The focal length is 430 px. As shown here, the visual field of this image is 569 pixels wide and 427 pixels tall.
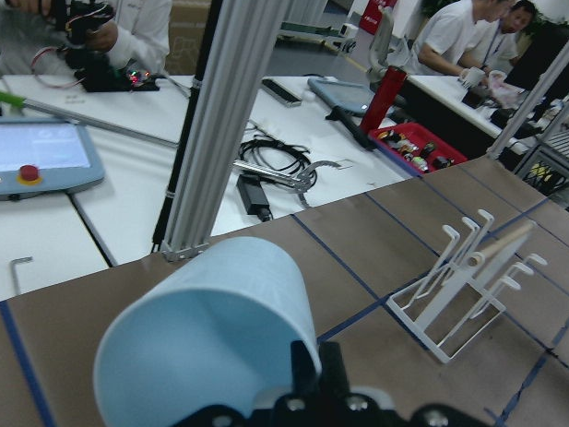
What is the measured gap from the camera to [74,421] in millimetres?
429

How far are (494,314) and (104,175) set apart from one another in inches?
31.70

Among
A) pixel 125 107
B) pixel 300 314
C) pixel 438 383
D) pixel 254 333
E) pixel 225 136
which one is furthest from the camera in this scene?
pixel 125 107

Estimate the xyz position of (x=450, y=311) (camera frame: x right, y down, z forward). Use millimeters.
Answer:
(298, 176, 763)

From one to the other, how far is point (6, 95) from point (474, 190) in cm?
123.6

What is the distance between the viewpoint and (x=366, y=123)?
147.2 centimetres

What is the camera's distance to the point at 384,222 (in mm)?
944

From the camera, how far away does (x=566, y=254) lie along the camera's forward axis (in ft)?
3.65

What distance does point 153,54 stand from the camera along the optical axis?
127.7 cm

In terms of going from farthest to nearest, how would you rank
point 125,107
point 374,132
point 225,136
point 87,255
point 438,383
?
point 374,132
point 125,107
point 87,255
point 438,383
point 225,136

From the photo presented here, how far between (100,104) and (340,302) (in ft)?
2.71

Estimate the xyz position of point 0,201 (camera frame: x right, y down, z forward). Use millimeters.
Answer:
(-482, -20, 726)

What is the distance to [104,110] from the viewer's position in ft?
3.60

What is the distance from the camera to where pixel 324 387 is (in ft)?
0.42

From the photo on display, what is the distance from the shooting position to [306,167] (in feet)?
3.94

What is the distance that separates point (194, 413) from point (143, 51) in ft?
4.29

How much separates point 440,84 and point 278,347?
238.2 centimetres

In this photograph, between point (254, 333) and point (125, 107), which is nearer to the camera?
point (254, 333)

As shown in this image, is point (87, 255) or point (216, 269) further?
point (87, 255)

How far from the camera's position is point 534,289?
92.3 cm

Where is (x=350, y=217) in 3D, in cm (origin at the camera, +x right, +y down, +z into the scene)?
(14.3, 0.8, 91.7)

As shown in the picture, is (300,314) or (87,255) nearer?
(300,314)

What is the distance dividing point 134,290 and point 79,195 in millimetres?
326
